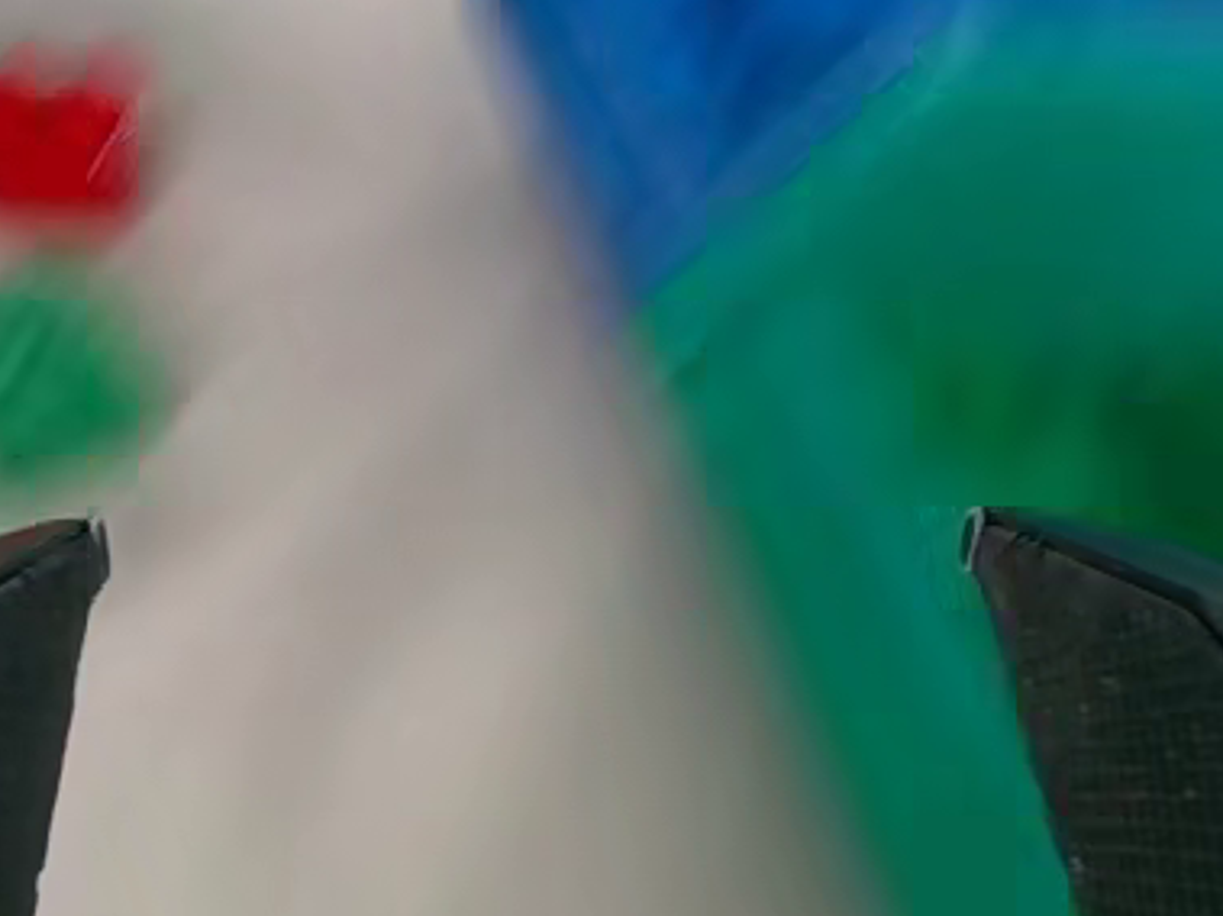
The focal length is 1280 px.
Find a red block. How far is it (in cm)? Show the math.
Location: (53, 130)
Endpoints: (43, 243), (56, 60)
Size in pixels = sqrt((56 - 43)^2 + (243 - 60)^2) = 183 px
Physical size: about 3.6 cm
Depth = focal length * physical size / size in pixels = 1280 * 3.6 / 183 = 25.2 cm
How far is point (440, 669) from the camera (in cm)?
20.0
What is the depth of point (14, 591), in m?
0.082
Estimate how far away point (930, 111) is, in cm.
17.5
